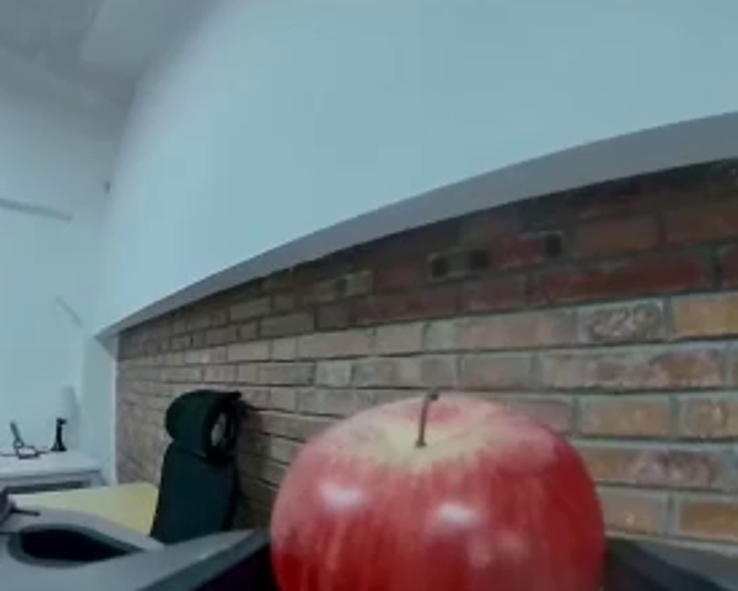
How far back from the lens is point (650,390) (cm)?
38.6cm
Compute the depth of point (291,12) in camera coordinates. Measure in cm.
93.3cm
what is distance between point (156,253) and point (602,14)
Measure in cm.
133.1cm
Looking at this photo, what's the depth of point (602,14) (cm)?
37.2cm
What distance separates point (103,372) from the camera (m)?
2.151m
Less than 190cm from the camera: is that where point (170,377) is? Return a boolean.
true
